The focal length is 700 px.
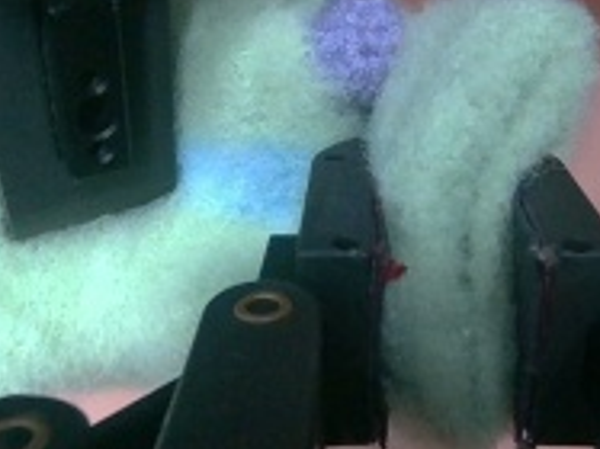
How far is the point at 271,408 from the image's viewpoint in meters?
0.057

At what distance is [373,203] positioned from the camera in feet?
0.278

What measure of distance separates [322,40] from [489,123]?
2.4cm

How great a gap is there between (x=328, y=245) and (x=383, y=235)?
1.1 cm

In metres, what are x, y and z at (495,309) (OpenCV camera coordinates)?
(0.024, 0.010, 0.083)

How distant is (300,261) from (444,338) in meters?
0.022

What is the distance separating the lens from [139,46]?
0.089 meters

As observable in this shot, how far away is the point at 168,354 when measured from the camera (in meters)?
0.096

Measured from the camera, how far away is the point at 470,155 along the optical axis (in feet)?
0.269

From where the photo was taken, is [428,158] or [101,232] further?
[101,232]

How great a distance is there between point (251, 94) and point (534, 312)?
43mm

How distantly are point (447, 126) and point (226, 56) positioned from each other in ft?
0.097

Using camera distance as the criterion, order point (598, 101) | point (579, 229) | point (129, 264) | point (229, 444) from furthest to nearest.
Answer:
1. point (598, 101)
2. point (129, 264)
3. point (579, 229)
4. point (229, 444)

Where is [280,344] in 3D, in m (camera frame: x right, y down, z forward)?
(-0.002, 0.011, 0.064)

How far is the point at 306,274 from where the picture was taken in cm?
7.4

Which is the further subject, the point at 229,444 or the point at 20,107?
the point at 20,107

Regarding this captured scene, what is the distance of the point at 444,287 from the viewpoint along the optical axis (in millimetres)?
83

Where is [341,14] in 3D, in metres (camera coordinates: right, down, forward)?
(0.005, -0.027, 0.087)

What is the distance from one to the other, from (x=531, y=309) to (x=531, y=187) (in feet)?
0.051

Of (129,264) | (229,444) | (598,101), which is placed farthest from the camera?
(598,101)

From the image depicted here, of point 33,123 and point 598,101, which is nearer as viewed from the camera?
point 33,123

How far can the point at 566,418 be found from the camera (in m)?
0.078

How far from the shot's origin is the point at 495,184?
3.25 inches
